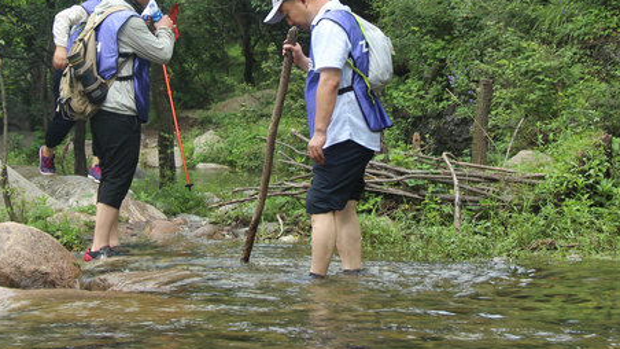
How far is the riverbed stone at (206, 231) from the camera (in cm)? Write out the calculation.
Edges: (189, 235), (223, 235)
Actual size ≈ 36.1 cm
Size in pixels = 223 − 189 = 34 px
Focal length ≈ 860 px
Depth = focal length × actual size ÷ size in pixels = 860 × 36.1 ÷ 34 = 913.1 cm
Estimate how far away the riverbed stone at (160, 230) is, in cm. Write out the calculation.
Edges: (144, 231), (179, 231)
Actual size ≈ 37.7 cm
Size in pixels = 179 − 144 = 35 px
Depth = focal length × actual size ÷ size in pixels = 860 × 37.7 ÷ 35 = 926.3 cm
